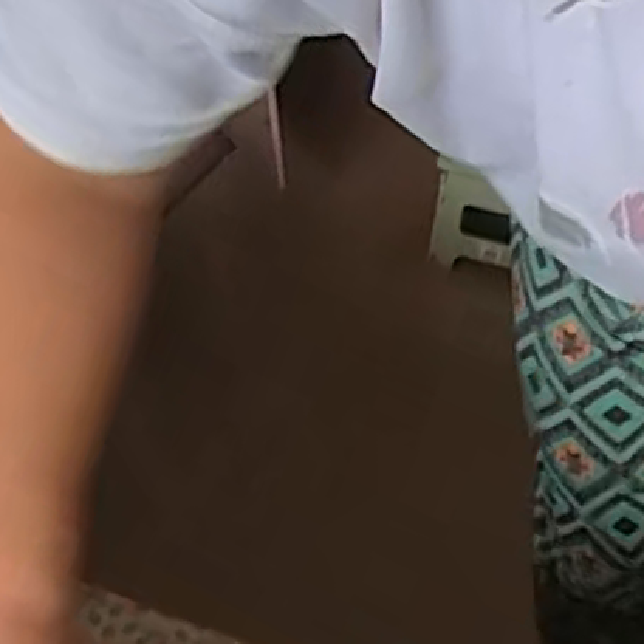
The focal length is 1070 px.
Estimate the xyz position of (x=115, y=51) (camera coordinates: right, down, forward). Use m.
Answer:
(-0.063, -0.083, 0.322)

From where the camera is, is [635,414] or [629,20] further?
[635,414]

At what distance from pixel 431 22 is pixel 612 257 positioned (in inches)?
4.07

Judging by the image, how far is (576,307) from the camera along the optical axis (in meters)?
0.639

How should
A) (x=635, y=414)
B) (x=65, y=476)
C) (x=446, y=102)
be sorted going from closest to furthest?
(x=446, y=102) → (x=65, y=476) → (x=635, y=414)

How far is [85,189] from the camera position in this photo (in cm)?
44.0

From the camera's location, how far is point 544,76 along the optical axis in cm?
27.8

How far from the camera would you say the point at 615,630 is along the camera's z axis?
2.685 feet

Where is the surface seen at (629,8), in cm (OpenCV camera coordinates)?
(7.1, -7.3, 24.4)

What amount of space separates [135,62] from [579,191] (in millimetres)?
141

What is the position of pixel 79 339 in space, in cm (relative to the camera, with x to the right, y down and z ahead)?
(-10.0, 0.7, 43.9)

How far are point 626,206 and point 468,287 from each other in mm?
1415

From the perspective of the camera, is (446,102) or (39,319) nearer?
(446,102)

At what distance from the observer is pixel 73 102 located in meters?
0.340

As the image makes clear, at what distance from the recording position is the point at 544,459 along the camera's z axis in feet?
2.433

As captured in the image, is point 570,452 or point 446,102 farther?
point 570,452

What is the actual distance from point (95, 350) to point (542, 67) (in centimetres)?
23.7

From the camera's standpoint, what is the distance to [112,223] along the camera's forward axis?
449mm

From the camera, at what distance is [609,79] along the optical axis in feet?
0.859

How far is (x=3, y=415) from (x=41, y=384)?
0.77 inches

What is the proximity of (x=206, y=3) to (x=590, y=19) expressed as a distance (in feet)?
0.334

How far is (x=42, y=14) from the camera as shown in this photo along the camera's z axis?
313 millimetres

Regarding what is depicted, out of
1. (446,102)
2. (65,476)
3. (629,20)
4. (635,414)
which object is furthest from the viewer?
(635,414)
